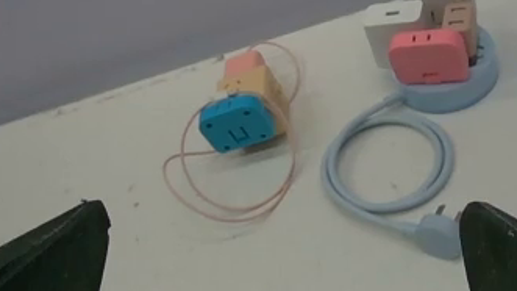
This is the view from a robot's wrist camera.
Query: If a waterline drawn on the image rose steadily from its bottom edge, which of the pink plug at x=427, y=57 or the blue block at x=236, y=122 would it reach first?
Result: the blue block
Query: If some code reports x(the blue block at x=236, y=122) < x(the pink plug) for this photo, which way across the image, right or left, does its x-axis run?
Result: right
Query: Imagine looking back at the camera from the far side of the scene. Would the blue block at x=236, y=122 be on your left or right compared to the pink plug?
Result: right
